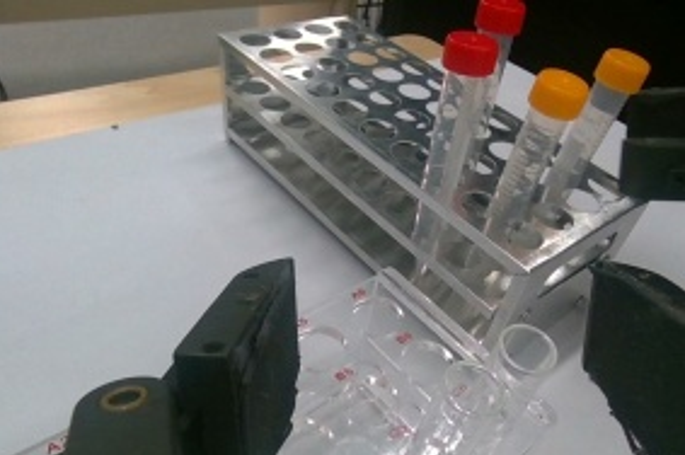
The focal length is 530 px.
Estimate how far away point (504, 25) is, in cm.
23.2
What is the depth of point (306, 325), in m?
0.17
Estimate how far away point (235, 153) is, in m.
0.36
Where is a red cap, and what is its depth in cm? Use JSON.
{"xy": [470, 52], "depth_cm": 19.6}
